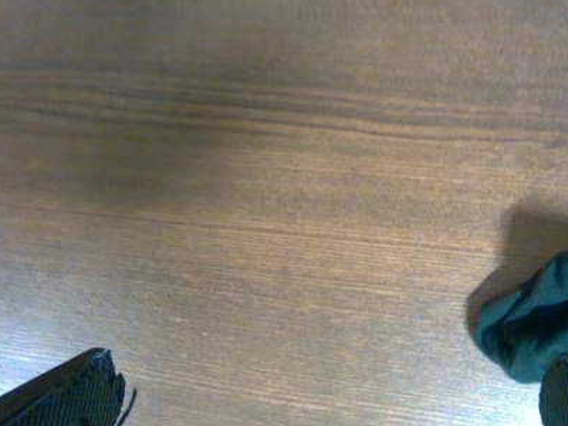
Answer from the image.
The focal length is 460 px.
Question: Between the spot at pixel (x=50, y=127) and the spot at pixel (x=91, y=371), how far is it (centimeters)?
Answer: 31.9 cm

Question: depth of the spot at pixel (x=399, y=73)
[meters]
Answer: 0.313 m

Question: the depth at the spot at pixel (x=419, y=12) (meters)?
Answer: 0.318 m

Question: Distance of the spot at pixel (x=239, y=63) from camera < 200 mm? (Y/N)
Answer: N

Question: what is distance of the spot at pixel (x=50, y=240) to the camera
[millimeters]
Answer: 345 mm

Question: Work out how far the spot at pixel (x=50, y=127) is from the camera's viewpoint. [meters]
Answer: 0.362 m

